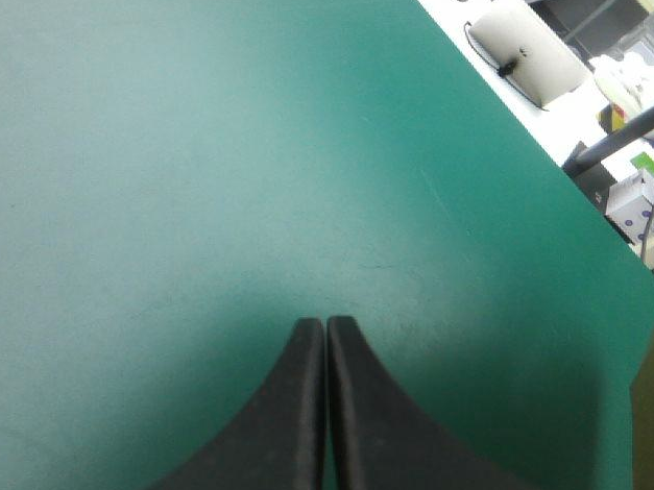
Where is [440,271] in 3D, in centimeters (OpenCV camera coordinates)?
(10.7, 2.5, 48.8)

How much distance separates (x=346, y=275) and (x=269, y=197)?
0.295 ft

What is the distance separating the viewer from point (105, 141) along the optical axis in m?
0.362

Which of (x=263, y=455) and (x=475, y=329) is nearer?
(x=263, y=455)

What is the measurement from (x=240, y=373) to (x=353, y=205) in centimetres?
19.7

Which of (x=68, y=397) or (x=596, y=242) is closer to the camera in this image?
(x=68, y=397)

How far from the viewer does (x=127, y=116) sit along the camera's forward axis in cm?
38.3

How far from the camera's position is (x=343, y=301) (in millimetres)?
407

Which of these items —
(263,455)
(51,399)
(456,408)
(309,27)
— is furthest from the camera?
(309,27)

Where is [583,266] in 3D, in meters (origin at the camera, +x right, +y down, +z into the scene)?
(0.311, 0.025, 0.637)

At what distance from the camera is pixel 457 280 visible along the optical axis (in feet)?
1.622

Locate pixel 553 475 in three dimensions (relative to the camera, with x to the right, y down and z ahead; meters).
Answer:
(0.183, 0.187, 0.435)

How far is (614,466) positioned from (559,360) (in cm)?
9.9

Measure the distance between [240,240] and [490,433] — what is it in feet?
0.817

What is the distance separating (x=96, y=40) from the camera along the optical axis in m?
0.403

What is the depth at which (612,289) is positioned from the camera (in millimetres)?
647

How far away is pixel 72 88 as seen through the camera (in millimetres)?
369

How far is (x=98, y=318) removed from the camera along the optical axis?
0.302m

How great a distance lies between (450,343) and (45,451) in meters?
0.307

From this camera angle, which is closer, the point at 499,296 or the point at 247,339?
the point at 247,339

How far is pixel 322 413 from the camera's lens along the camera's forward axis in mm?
103

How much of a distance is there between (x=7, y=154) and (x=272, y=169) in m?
0.193

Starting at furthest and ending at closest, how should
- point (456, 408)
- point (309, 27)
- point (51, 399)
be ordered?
point (309, 27), point (456, 408), point (51, 399)
